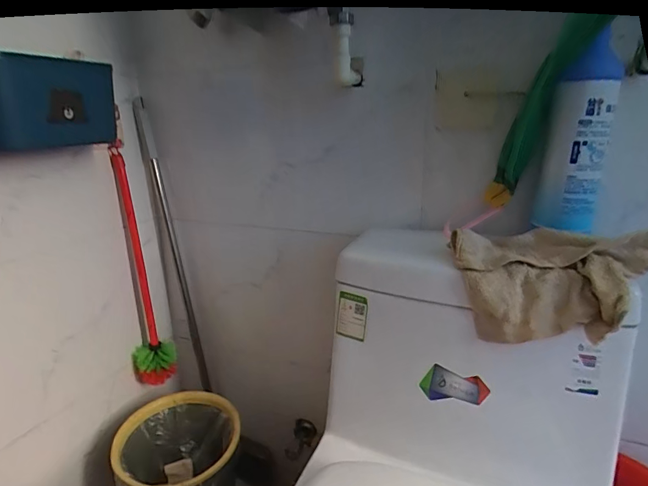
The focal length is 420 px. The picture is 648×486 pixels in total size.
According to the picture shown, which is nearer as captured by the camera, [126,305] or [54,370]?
[54,370]

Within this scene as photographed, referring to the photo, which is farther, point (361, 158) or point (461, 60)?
point (361, 158)

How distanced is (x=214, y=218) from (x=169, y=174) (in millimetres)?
308

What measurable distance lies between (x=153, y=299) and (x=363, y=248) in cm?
61.8

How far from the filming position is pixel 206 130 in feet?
2.81

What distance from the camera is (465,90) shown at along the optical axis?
619 mm

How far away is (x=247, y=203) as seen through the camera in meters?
1.05

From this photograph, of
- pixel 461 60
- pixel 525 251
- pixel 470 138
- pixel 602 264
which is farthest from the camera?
pixel 470 138

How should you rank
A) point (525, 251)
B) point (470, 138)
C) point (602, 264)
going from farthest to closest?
1. point (470, 138)
2. point (525, 251)
3. point (602, 264)

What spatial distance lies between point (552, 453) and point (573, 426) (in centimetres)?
4.6

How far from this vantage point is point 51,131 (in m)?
0.59

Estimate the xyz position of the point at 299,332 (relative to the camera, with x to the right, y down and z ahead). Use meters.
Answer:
(-0.055, 0.203, 0.946)

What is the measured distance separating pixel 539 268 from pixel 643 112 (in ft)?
0.86

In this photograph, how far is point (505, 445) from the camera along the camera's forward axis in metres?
0.54

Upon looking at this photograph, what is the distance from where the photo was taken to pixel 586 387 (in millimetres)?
483

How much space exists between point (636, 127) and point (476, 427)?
1.471ft

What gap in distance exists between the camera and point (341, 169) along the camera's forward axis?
866mm

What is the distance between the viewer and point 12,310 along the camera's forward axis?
699 mm

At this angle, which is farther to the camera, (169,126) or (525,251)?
(169,126)

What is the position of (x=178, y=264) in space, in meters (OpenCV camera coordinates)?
(-0.339, 0.049, 0.973)

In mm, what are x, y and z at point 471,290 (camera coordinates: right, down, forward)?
(175, 56, 497)

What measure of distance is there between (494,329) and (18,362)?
0.77 m

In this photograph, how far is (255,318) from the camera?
3.167 feet
